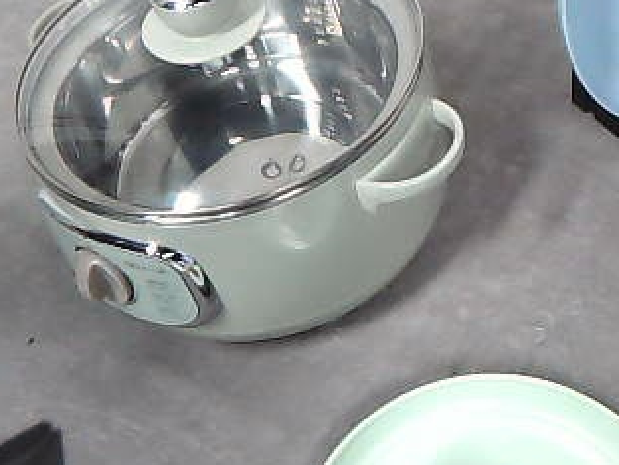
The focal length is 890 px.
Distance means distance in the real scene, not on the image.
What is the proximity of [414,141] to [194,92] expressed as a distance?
0.203 m

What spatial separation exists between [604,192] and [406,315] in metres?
0.158

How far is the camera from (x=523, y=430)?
48.1 centimetres

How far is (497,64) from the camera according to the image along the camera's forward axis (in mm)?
673

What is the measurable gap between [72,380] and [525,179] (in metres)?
0.322

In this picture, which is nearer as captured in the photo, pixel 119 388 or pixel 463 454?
pixel 463 454

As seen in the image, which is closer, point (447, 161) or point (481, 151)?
point (447, 161)

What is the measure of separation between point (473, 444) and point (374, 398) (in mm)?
67

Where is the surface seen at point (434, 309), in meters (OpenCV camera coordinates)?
(0.077, 0.048, 0.551)

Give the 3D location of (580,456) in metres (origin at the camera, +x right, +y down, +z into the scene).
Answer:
(0.144, 0.119, 0.466)

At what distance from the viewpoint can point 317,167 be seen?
18.10 inches

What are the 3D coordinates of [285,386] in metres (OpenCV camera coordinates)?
(-0.014, 0.093, 0.540)

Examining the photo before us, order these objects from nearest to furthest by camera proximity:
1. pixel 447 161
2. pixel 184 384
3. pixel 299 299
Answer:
pixel 447 161
pixel 299 299
pixel 184 384

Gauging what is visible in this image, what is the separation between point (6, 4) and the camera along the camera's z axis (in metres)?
0.847

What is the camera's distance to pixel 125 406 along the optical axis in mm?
555

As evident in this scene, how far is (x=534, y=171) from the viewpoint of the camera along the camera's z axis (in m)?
0.602

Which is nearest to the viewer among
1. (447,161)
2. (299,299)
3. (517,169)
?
(447,161)

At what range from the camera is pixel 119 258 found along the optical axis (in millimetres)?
488

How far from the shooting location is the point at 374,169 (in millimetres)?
471

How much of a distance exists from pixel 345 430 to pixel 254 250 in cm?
12.3

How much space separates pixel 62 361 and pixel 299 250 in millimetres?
199

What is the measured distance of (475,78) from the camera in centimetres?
66.9
